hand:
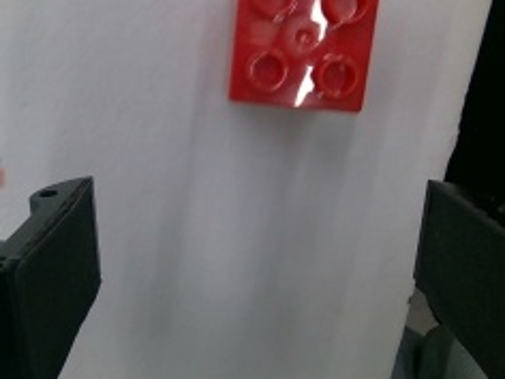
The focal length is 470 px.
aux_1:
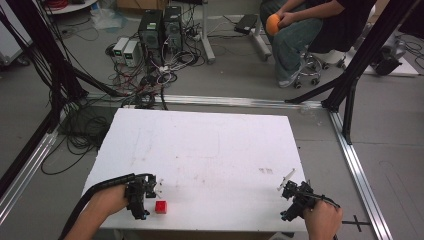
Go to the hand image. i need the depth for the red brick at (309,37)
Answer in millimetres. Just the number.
102

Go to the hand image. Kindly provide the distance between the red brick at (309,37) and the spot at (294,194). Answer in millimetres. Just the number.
61

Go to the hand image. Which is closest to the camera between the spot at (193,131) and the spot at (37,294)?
spot at (37,294)

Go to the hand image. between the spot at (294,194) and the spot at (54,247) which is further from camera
spot at (294,194)

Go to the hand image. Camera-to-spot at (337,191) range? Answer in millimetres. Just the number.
154

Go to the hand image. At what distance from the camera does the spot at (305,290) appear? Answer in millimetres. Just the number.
161

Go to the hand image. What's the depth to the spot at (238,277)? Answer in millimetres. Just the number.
159

